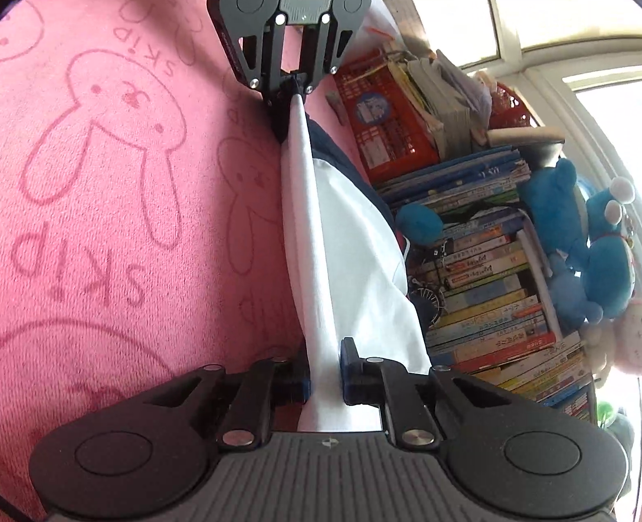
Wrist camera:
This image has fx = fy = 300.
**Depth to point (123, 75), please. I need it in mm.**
106 mm.

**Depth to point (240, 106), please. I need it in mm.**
206 mm.

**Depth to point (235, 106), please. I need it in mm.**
198 mm.

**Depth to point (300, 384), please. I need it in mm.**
88 mm.

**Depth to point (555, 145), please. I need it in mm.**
411 mm.

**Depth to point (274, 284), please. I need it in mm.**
175 mm.

